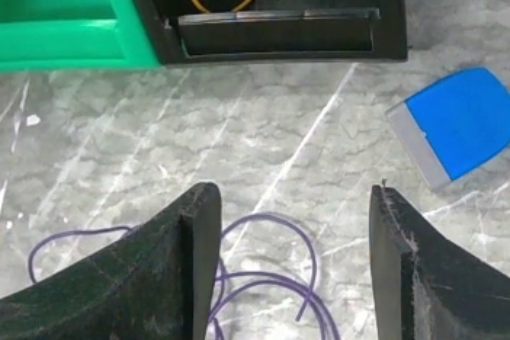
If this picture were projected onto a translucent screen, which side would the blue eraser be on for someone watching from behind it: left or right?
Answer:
left
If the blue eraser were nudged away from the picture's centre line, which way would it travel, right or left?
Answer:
right
